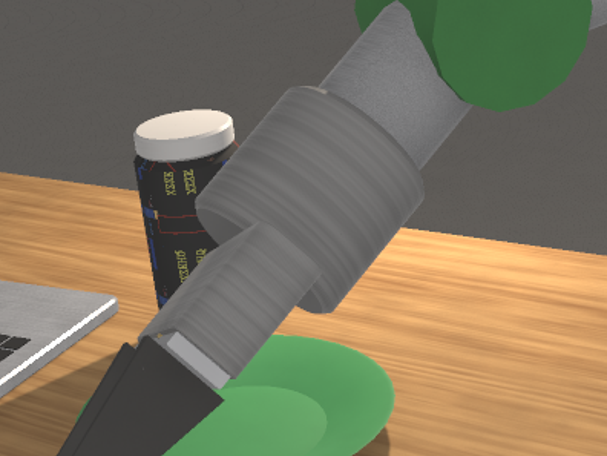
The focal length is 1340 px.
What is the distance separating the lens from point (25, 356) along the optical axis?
898 millimetres

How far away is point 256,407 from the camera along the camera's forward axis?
2.673ft

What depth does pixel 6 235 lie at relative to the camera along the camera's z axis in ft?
3.803

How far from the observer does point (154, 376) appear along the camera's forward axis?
1.481 ft

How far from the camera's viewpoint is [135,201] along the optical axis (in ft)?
3.946

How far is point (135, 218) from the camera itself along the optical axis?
116.2cm

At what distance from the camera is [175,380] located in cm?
45.3
